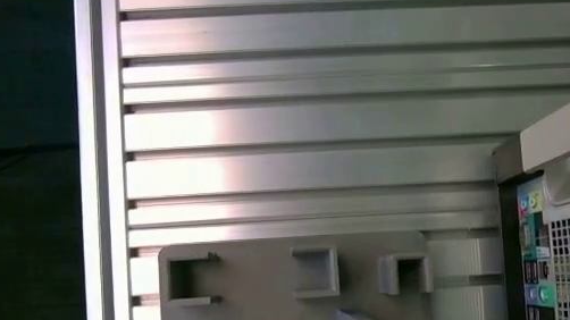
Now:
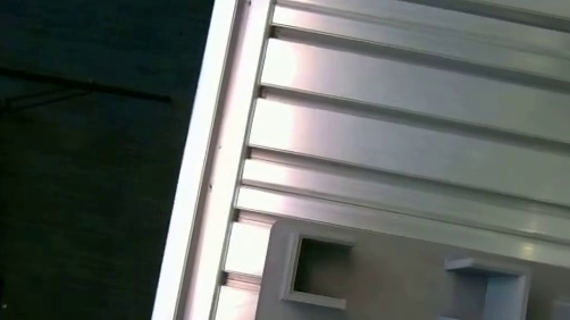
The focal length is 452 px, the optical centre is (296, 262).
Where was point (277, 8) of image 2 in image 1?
[126, 90]
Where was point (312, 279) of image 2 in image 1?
[197, 285]
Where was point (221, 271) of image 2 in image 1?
[131, 296]
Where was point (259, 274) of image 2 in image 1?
[158, 291]
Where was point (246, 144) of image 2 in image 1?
[127, 198]
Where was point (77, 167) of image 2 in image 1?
[37, 224]
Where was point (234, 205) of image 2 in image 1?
[129, 246]
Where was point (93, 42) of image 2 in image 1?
[23, 107]
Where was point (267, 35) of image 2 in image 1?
[123, 113]
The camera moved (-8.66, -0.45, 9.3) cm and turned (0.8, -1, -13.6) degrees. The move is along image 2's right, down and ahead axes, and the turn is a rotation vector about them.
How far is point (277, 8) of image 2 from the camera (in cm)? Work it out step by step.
Same point in image 1: (126, 90)
Lens distortion: small
Corrected for the turn = (126, 90) rotated by (-0.8, 1, 13.6) degrees = (180, 64)
Parallax in x = 180 - 277 = -97 px
Pixels from centre = 180 - 296 = -116 px
Depth = (focal length * move right - pixels from centre * move ahead) / parallax = (452 * (-8.66) - (-116) * 9.3) / (-97) = (-3914.32 - (-1078.8)) / (-97) = -2835.52 / (-97) = 29.2 cm
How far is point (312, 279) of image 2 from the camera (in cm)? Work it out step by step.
Same point in image 1: (197, 285)
Lens distortion: small
Corrected for the turn = (197, 285) rotated by (-0.8, 1, 13.6) degrees = (202, 268)
Parallax in x = 202 - 312 = -110 px
Pixels from centre = 202 - 296 = -94 px
Depth = (focal length * move right - pixels from centre * move ahead) / parallax = (452 * (-8.66) - (-94) * 9.3) / (-110) = (-3914.32 - (-874.2)) / (-110) = -3040.12 / (-110) = 27.6 cm
